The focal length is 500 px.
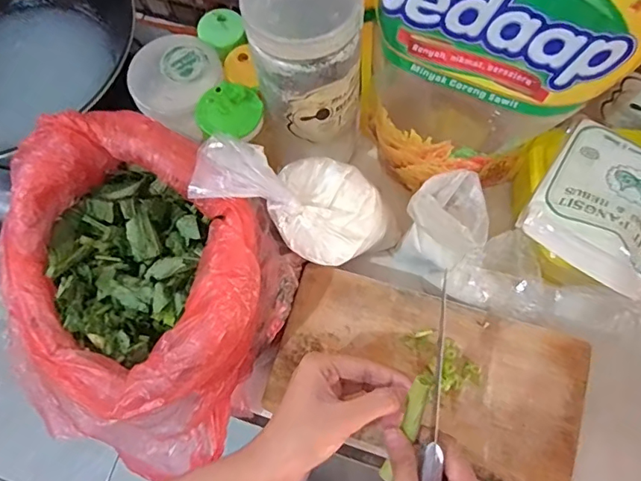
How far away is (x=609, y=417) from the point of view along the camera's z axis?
1.507ft

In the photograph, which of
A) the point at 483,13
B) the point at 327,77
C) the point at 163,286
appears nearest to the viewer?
the point at 483,13

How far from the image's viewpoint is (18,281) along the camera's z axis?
42.7cm

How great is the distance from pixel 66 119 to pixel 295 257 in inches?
8.97

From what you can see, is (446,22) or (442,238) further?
(442,238)

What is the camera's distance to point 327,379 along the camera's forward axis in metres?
0.341

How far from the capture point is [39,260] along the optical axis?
0.435 m

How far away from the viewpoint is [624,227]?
0.354 meters

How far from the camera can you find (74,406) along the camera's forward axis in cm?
40.3

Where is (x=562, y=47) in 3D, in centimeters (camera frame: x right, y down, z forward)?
(15.8, -12.6, 33.0)

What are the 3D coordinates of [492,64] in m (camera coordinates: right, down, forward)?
(0.124, -0.126, 0.362)

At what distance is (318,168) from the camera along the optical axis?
1.360ft

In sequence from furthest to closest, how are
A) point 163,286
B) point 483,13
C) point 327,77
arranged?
1. point 163,286
2. point 327,77
3. point 483,13

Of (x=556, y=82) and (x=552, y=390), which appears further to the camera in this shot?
(x=552, y=390)

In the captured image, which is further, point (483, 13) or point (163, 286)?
point (163, 286)

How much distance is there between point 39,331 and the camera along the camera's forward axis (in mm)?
412

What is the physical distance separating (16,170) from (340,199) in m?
0.278

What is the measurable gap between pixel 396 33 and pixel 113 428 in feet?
1.235

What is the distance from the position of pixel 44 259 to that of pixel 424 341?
1.122 feet

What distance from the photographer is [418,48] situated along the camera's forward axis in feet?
1.218

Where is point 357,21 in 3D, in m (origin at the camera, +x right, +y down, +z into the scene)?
(0.026, -0.156, 0.356)

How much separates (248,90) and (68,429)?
32.6 cm

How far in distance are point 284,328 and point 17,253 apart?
0.243 m
